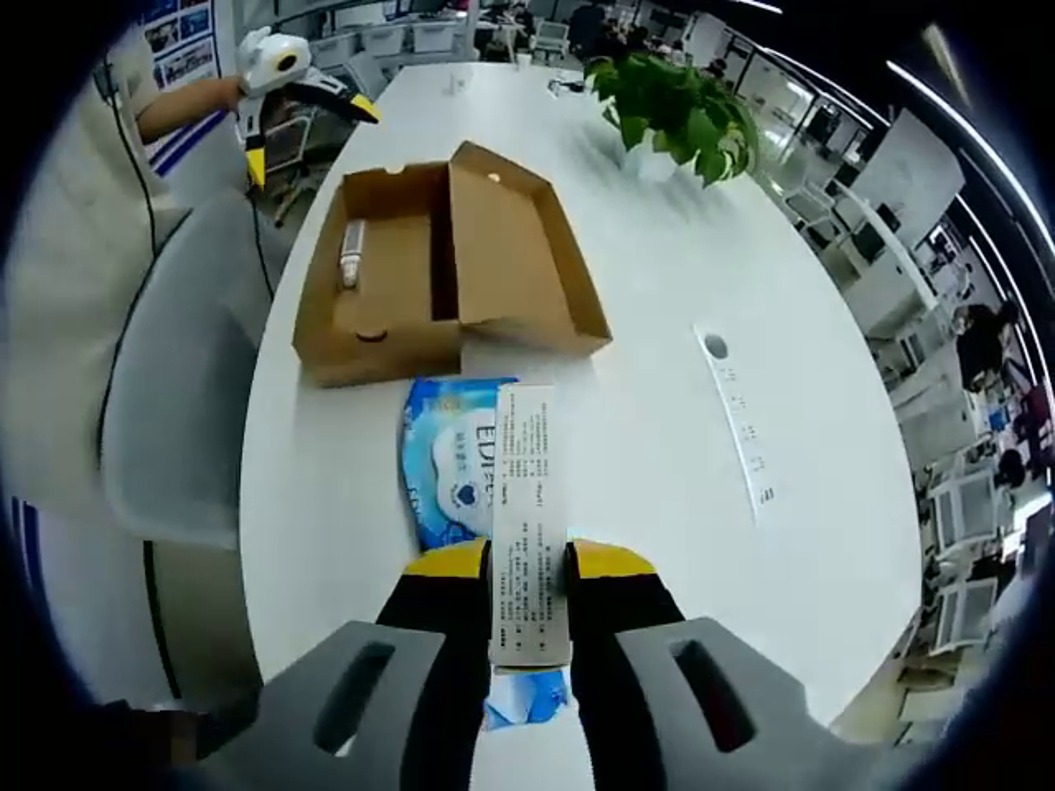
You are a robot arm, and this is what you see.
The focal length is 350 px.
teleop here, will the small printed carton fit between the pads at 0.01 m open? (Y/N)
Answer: N
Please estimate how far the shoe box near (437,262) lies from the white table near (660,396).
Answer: 0.321 m
